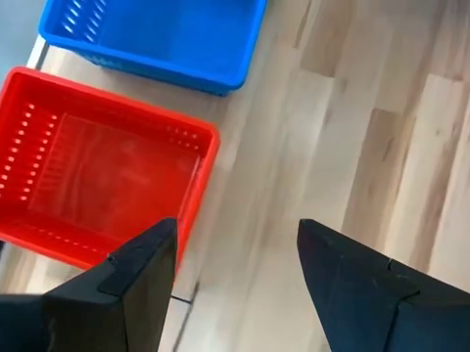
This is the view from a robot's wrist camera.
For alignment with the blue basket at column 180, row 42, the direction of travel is left.
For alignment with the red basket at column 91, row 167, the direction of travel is left.
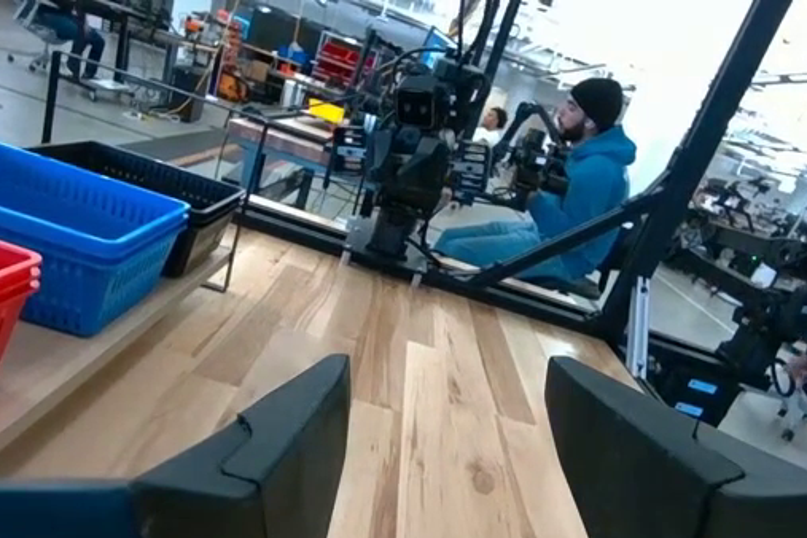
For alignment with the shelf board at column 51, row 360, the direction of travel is left.
